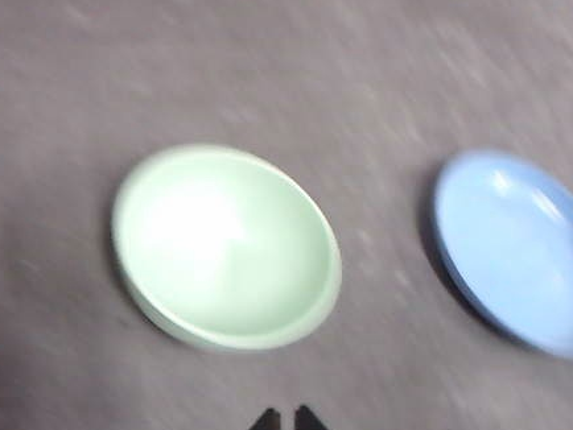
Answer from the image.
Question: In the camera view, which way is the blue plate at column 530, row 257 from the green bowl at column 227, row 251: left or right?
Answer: right

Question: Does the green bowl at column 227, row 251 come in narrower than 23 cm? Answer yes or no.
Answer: yes

